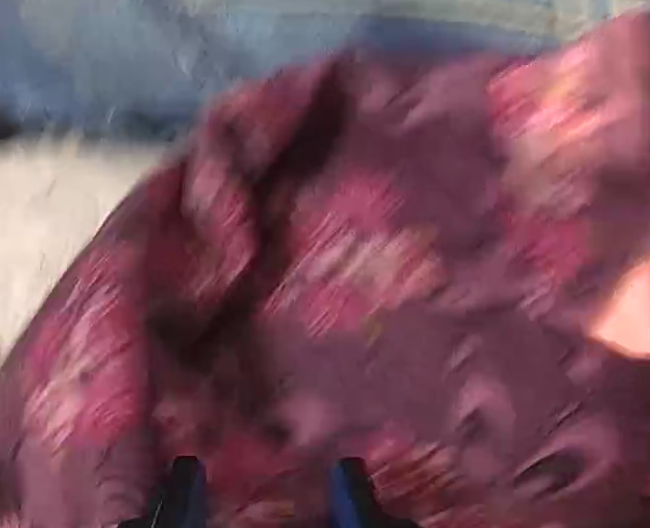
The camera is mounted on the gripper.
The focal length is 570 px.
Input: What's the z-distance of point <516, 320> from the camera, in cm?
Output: 14.1 centimeters
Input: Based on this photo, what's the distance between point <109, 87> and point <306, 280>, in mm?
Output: 186 millimeters
